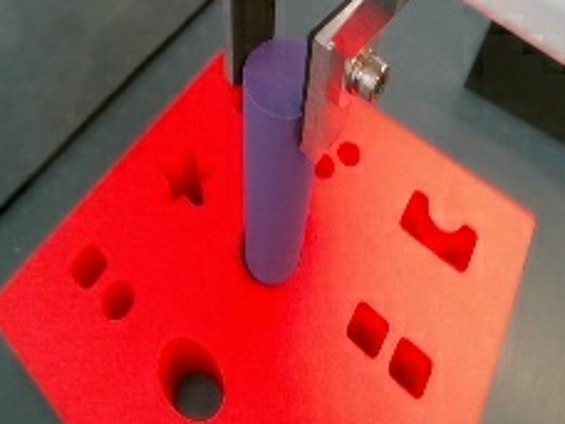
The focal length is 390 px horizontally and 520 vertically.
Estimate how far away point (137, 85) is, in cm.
35.6
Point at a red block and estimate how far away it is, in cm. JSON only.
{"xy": [375, 363], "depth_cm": 19.6}
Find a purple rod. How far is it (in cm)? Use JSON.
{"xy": [278, 177], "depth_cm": 16.2}
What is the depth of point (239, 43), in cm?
14.8
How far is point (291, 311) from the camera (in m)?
0.21
